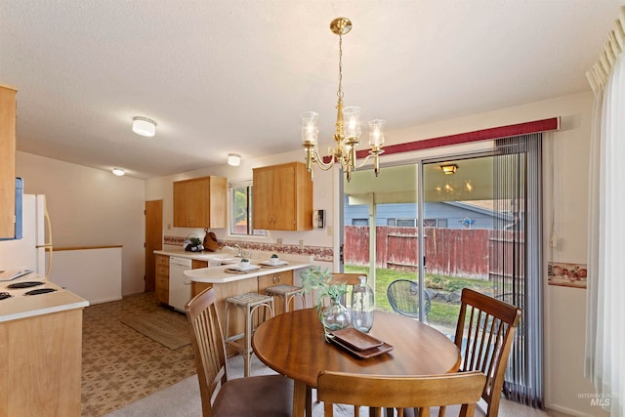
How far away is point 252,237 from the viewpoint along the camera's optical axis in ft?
14.8

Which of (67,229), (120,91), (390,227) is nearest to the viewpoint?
(120,91)

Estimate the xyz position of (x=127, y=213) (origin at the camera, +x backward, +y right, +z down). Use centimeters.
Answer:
(-625, -389, 10)

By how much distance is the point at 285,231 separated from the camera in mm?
4055

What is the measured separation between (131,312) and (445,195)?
482 centimetres

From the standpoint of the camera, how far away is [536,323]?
88.6 inches

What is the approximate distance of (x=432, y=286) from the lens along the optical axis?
9.67 ft

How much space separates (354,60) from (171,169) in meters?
4.52

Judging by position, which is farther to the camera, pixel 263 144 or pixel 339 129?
pixel 263 144

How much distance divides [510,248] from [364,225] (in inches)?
57.5

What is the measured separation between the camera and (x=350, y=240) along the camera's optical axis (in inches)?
140

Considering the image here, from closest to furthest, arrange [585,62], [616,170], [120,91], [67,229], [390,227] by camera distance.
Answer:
[616,170] < [585,62] < [120,91] < [390,227] < [67,229]

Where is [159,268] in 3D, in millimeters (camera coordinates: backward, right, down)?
(-4875, -2505, 976)

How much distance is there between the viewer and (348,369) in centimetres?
125

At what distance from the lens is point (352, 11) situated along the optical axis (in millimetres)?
1537

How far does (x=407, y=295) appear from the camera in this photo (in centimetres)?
312

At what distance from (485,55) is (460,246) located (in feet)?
5.42

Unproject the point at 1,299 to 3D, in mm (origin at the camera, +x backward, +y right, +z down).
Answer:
(-1997, -2089, 610)

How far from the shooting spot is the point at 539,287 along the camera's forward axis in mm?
2264

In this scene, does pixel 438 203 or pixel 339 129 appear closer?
pixel 339 129

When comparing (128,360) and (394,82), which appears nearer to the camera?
(394,82)

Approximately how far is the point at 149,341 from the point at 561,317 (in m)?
4.07

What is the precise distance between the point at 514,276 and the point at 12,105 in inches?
149
